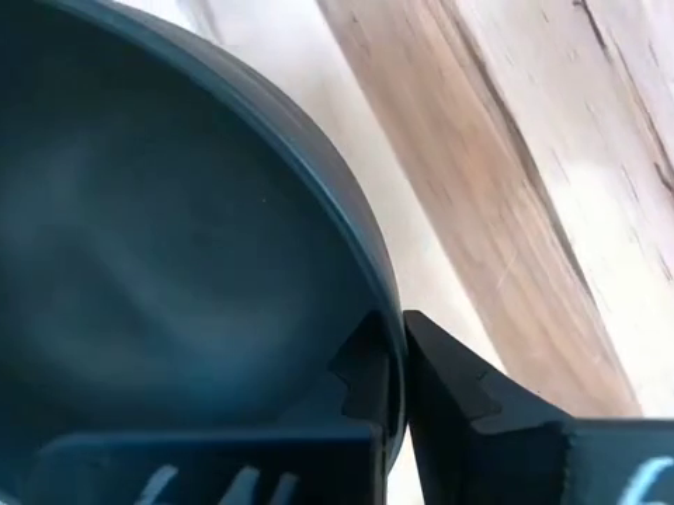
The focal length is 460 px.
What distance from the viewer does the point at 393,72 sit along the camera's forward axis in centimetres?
15.8

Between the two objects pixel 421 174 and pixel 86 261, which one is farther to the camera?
pixel 421 174

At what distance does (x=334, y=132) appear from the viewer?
175 millimetres

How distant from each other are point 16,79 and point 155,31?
0.199ft

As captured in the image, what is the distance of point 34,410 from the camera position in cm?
14.5

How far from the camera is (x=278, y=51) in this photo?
0.554 ft

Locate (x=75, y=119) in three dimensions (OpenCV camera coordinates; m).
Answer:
(-0.066, -0.034, 0.118)

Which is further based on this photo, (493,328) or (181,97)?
(493,328)

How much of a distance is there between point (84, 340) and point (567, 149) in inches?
6.62

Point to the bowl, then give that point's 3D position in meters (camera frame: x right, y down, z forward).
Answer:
(108, 254), at (-0.068, 0.001, 0.138)

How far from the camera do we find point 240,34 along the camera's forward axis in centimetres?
17.1

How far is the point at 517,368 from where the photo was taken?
191mm

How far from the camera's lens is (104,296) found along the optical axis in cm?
14.2

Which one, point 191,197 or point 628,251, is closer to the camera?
point 191,197

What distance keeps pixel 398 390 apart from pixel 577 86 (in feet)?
0.374

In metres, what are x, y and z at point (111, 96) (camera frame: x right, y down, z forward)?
(-0.054, -0.038, 0.112)

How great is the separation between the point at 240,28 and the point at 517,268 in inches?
5.44

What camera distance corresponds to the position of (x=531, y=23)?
0.447ft
